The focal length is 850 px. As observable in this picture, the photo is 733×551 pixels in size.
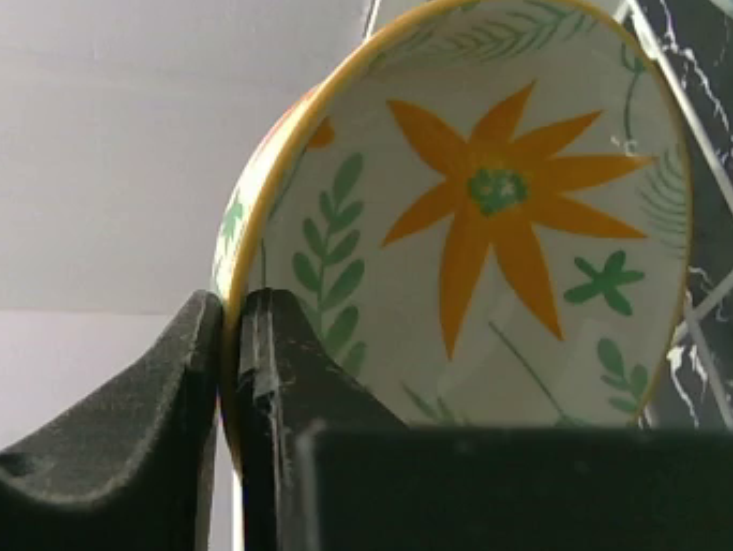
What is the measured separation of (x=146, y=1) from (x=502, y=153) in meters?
0.588

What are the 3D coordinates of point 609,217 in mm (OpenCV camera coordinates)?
(54, -13, 193)

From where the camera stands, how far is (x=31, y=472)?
39 mm

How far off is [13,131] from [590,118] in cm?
74.4

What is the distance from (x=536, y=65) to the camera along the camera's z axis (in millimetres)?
171

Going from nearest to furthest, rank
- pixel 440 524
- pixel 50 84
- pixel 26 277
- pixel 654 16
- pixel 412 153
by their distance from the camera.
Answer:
pixel 440 524 < pixel 412 153 < pixel 654 16 < pixel 50 84 < pixel 26 277

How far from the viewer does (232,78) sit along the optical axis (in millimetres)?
769

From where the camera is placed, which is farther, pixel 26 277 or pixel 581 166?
pixel 26 277

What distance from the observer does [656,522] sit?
3.5 centimetres

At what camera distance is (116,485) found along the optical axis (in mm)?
61

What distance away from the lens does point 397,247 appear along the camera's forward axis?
0.188 m

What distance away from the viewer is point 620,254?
195 millimetres

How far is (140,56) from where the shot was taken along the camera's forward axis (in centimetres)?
73.9

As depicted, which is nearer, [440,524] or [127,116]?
[440,524]

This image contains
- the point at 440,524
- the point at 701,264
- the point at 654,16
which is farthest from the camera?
the point at 654,16

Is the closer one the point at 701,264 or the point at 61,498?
the point at 61,498

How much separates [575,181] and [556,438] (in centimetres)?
16.0

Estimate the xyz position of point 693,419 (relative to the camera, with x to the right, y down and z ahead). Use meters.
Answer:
(0.101, 0.044, 0.276)

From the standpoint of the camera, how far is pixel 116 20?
70.4cm

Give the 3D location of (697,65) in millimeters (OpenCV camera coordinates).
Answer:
(104, -67, 273)

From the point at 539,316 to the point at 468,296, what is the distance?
0.017 meters

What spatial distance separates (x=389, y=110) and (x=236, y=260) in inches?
2.23

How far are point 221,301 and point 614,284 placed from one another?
9.9cm
